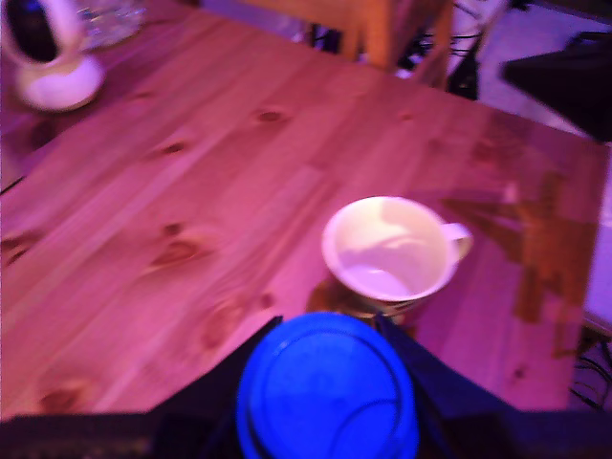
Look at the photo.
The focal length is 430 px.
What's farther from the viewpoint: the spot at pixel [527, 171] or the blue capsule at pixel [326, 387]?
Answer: The spot at pixel [527, 171]
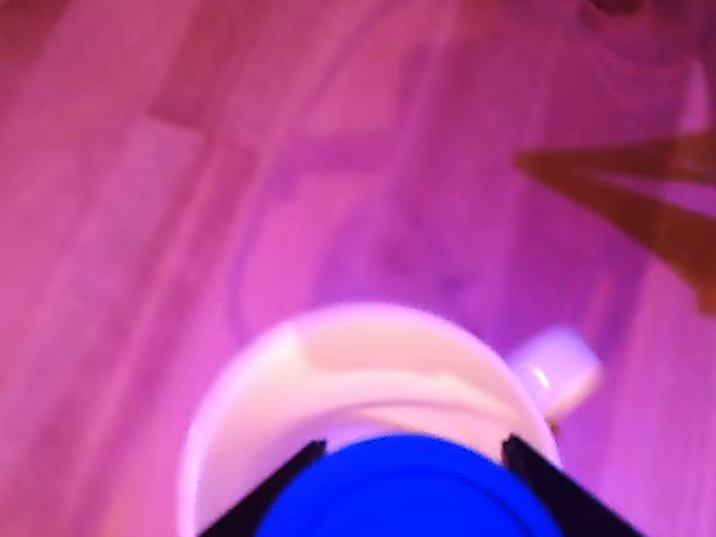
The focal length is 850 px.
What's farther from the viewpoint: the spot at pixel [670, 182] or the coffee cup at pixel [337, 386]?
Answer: The spot at pixel [670, 182]
